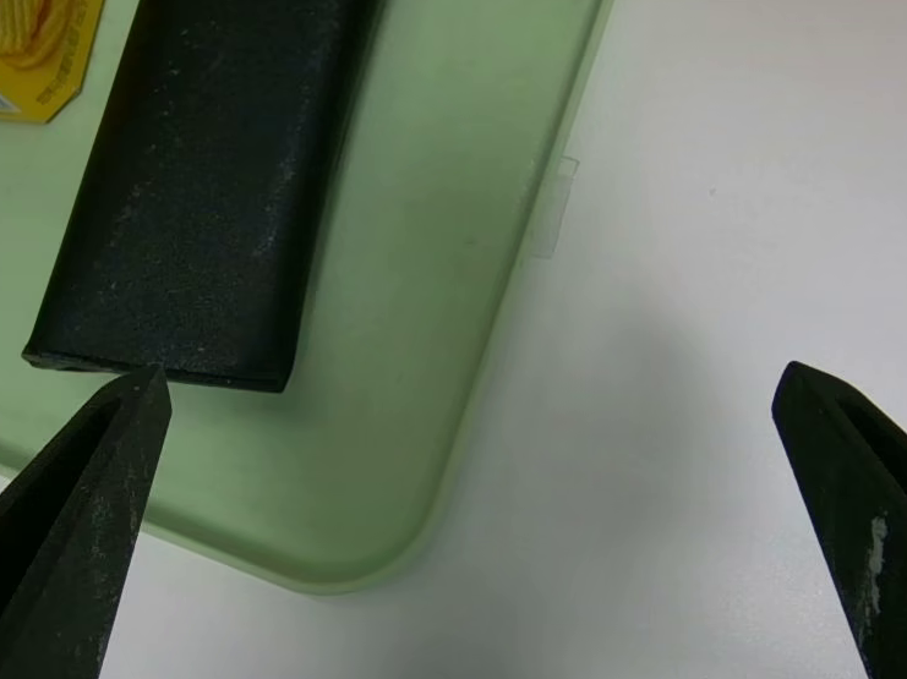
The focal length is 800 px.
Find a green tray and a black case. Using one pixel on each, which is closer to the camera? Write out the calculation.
Green tray: pixel (304, 471), depth ≈ 23.0 cm
Black case: pixel (190, 242), depth ≈ 20.8 cm
Comparison: 20.8 < 23.0
Closer: black case
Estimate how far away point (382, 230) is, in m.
0.236
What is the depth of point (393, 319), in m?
0.231
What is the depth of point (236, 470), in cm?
23.4
